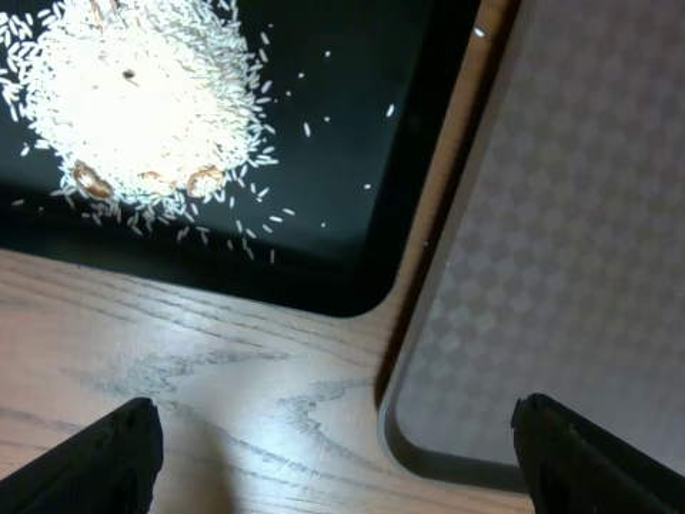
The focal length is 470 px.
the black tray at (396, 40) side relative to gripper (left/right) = right
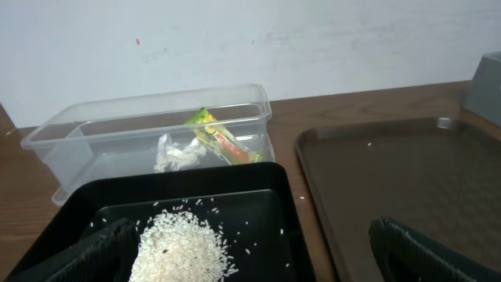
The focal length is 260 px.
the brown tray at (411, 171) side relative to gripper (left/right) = right
